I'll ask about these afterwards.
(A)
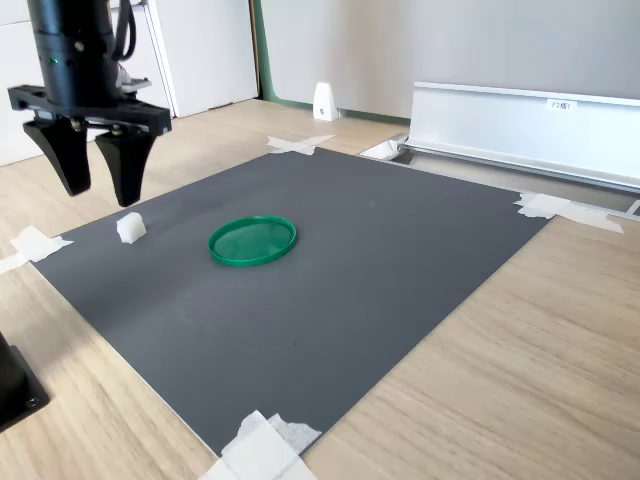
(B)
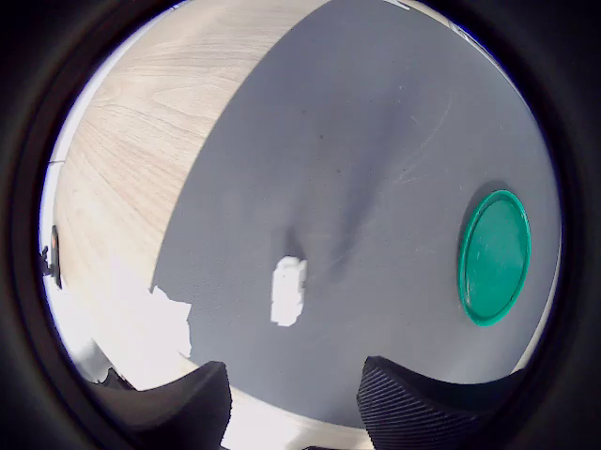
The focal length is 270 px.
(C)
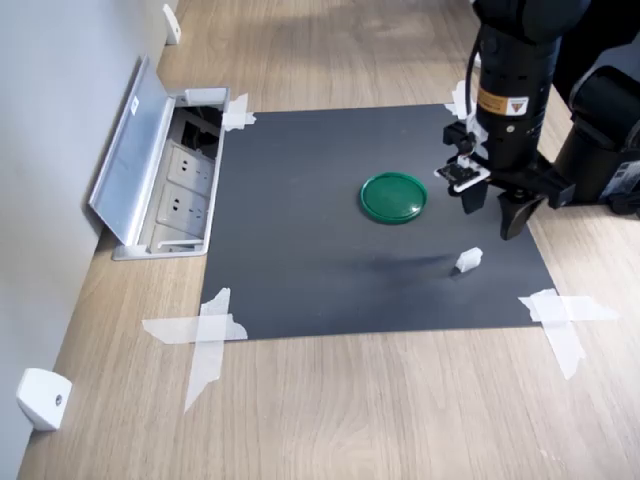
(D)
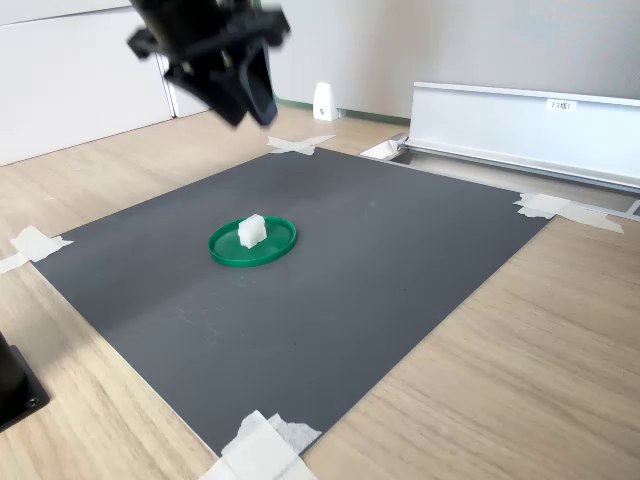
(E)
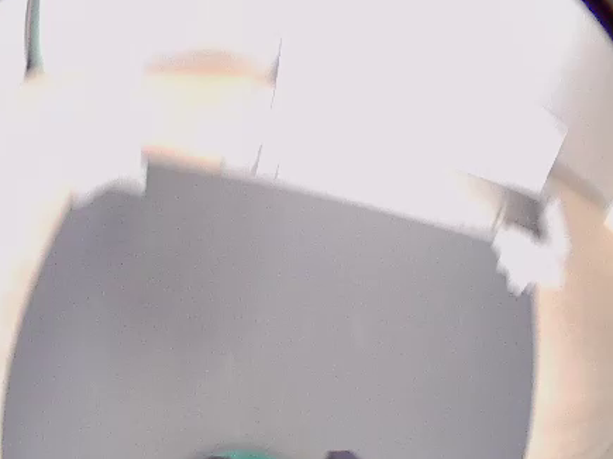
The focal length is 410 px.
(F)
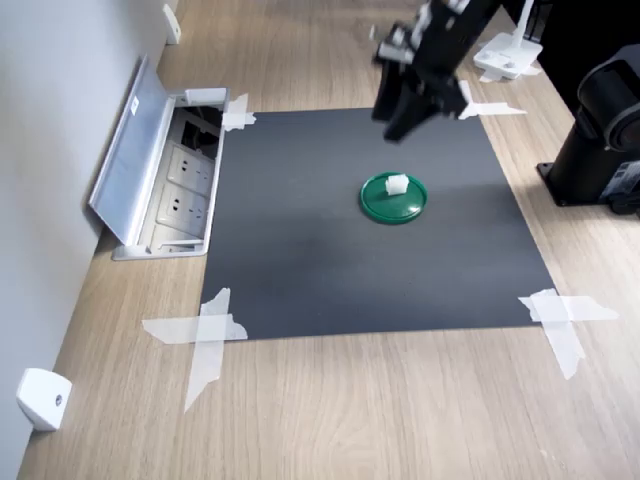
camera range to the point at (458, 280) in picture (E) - 28 centimeters
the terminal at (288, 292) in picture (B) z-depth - 12 centimeters
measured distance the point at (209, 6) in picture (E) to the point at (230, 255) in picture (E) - 24 centimeters
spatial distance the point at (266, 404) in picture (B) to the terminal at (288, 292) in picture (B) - 9 centimeters
